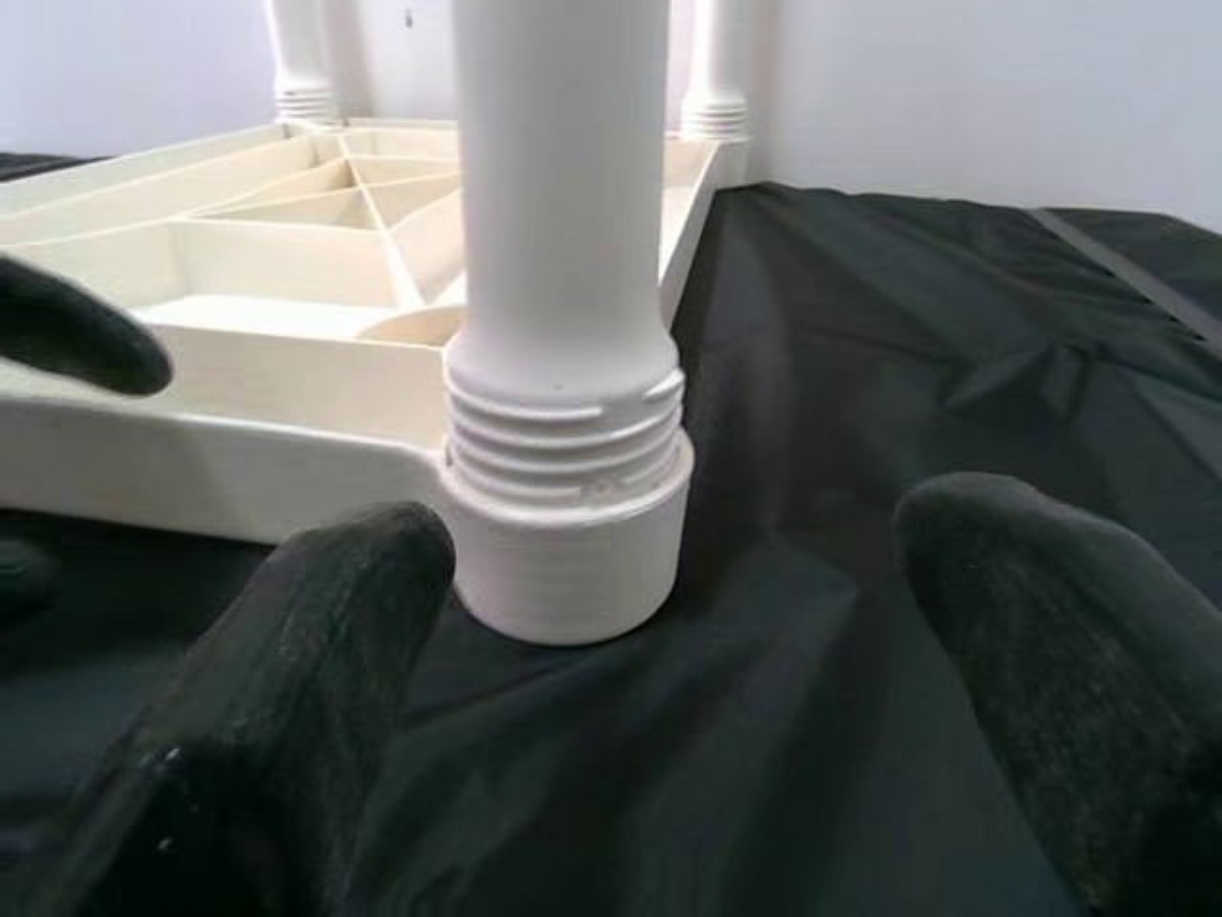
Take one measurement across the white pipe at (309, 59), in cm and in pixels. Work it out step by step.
Physical size ≈ 4.0 cm
Edge pixels: (275, 63), (328, 57)
Size in pixels = sqrt((328 - 275)^2 + (63 - 57)^2) = 53 px
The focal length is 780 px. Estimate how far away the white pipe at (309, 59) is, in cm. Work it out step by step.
Depth = focal length * physical size / size in pixels = 780 * 4.0 / 53 = 58.9 cm
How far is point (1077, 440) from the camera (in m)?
0.281
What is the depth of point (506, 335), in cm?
15.1
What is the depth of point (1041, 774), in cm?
7.3
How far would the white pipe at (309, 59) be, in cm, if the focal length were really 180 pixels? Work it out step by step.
Depth = focal length * physical size / size in pixels = 180 * 4.0 / 53 = 13.6 cm
